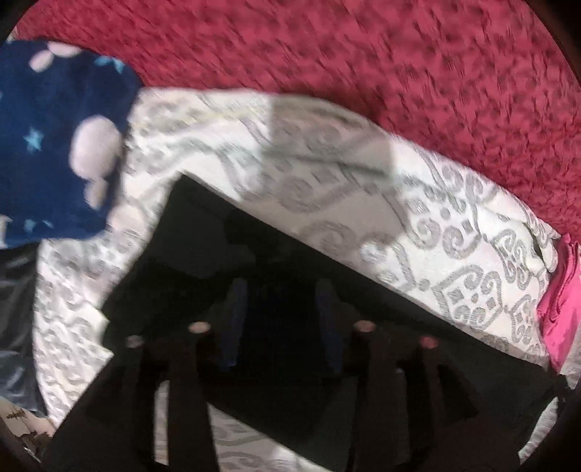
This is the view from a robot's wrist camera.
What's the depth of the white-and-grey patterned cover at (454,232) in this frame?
Its depth is about 14.4 centimetres.

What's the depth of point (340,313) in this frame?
Its depth is about 9.2 centimetres.

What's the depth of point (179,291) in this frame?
Its depth is about 14.4 centimetres.

